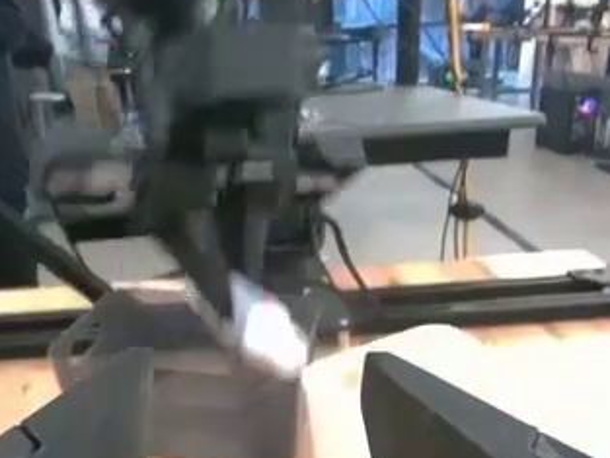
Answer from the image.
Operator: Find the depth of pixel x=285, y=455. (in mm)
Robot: 455 mm.
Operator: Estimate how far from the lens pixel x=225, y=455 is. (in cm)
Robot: 45.5 cm.
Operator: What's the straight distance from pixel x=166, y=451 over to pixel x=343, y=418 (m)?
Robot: 0.141 m.
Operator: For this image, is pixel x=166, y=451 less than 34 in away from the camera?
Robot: Yes.
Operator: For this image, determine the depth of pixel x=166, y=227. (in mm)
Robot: 309 mm.
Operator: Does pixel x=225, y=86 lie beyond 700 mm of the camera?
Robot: No.
